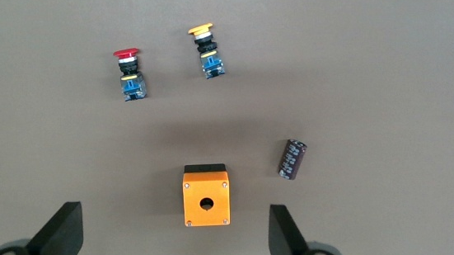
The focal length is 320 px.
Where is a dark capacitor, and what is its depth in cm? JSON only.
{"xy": [292, 158], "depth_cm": 52.5}
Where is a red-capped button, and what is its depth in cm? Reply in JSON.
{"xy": [129, 74], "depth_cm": 48.9}
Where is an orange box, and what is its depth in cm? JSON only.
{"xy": [204, 199], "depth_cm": 51.8}
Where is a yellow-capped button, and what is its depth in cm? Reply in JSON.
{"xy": [208, 51], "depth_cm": 48.1}
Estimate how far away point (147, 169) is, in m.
0.553
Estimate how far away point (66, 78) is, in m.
0.516
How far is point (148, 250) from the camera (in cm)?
58.8
